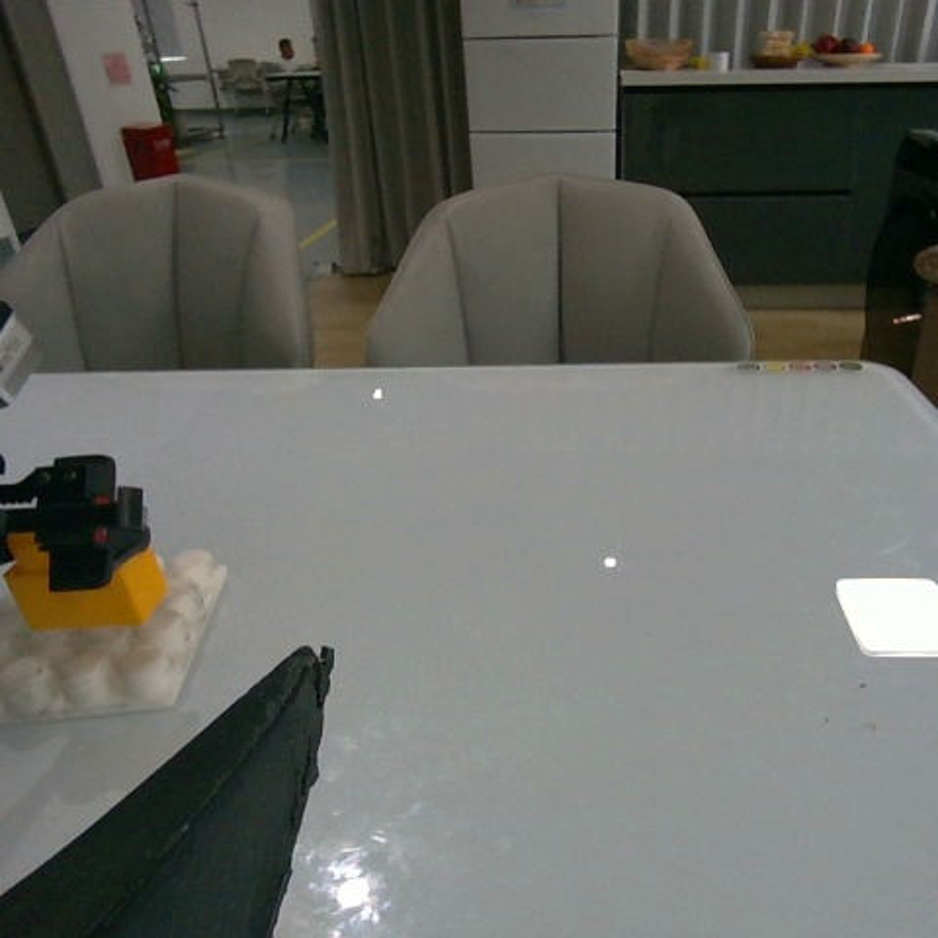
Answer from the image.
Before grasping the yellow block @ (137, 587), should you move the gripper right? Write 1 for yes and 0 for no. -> 0
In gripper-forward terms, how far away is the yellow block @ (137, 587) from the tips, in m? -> 0.251 meters.
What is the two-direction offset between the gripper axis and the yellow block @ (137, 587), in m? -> Left 0.227 meters / down 0.187 meters.
